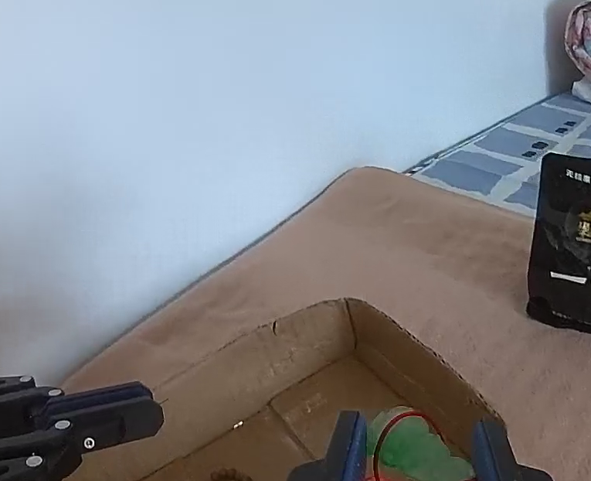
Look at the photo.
> Compute the depth of the spot at pixel (253, 107) in camera coordinates.
51.3 cm
> how far away is the spot at pixel (249, 286) from the camera in this shot
48.6 cm
> From the camera's point of view, which is nearer: the spot at pixel (60, 475) or the spot at pixel (270, 255)?
the spot at pixel (60, 475)
> Estimate how far from the lens the spot at pixel (208, 261) is.
53.2 cm
